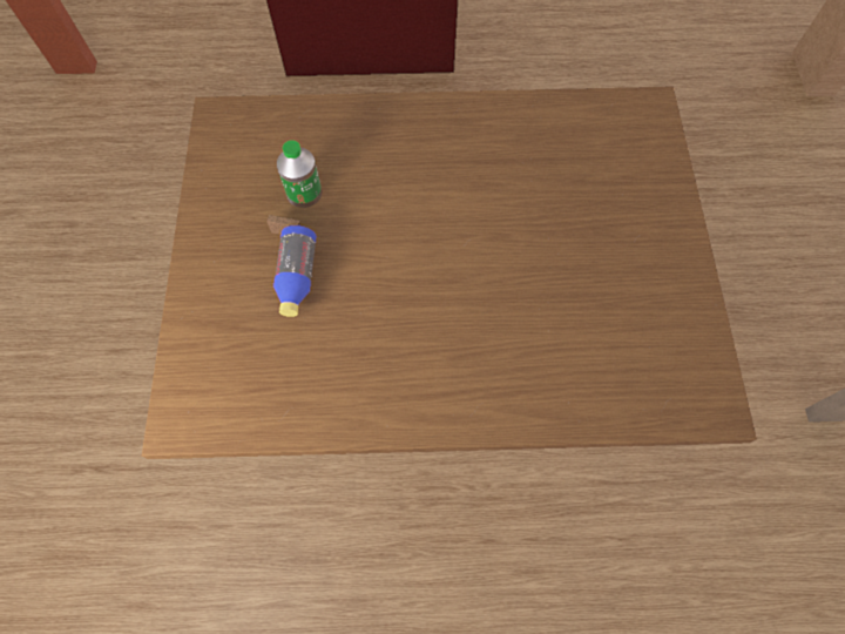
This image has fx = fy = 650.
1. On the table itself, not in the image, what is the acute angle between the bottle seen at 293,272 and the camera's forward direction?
roughly 3 deg
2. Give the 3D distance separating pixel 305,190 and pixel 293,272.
roughly 17 cm
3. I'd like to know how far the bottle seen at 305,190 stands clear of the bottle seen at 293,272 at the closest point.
roughly 8 cm
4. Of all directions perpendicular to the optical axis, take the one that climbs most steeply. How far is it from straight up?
roughly 66 deg
